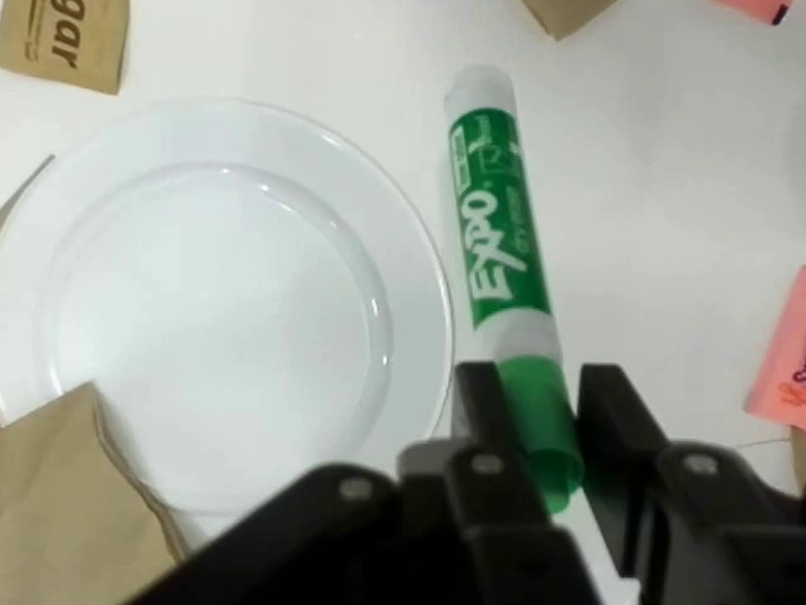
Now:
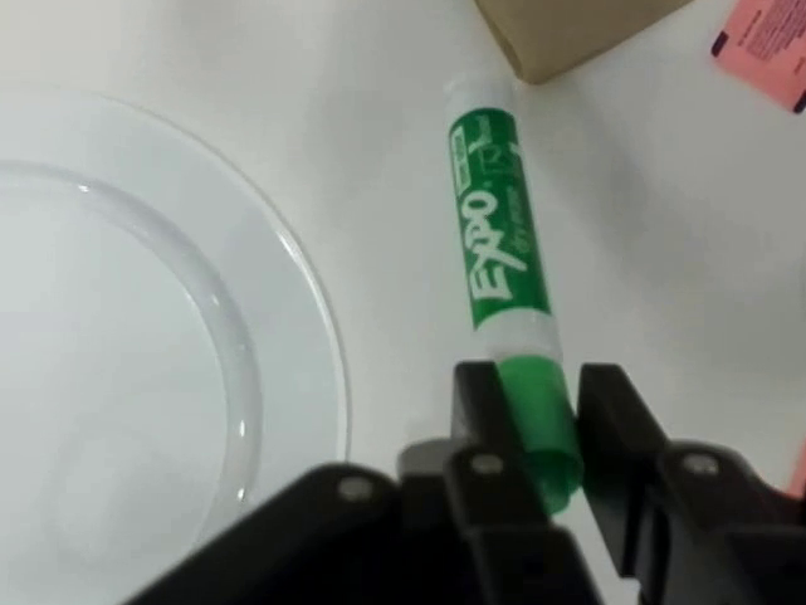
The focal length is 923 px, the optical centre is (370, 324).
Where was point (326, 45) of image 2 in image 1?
[399, 34]
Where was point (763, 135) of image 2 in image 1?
[749, 48]
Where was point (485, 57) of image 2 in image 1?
[520, 23]
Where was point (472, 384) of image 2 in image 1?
on the gripper
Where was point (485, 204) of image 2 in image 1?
moved
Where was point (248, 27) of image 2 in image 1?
[339, 30]
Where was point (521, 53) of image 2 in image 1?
[546, 18]
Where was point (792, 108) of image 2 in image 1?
[771, 22]
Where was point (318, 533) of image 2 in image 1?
on the gripper
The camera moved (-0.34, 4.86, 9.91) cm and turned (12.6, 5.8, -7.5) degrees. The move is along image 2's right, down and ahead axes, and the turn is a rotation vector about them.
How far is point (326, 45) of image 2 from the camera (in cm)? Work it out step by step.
In image 1: (399, 34)
Lens distortion: small
With the camera's turn undone = (399, 34) rotated by (-12.6, -5.8, 7.5) degrees = (329, 245)
Disparity in y = 245 - 45 = 200 px
Pixels from centre = 245 - 324 = -79 px
Depth = (focal length × move down - pixels from centre × move ahead) / disparity = (923 × 4.86 - (-79) × 9.91) / 200 = (4485.78 - (-782.89)) / 200 = 5268.67 / 200 = 26.3 cm
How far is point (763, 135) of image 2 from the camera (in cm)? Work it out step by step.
In image 1: (749, 48)
Lens distortion: small
With the camera's turn undone = (749, 48) rotated by (-12.6, -5.8, 7.5) degrees = (651, 306)
Disparity in y = 306 - 135 = 171 px
Pixels from centre = 306 - 324 = -18 px
Depth = (focal length × move down - pixels from centre × move ahead) / disparity = (923 × 4.86 - (-18) × 9.91) / 171 = (4485.78 - (-178.38)) / 171 = 4664.16 / 171 = 27.3 cm
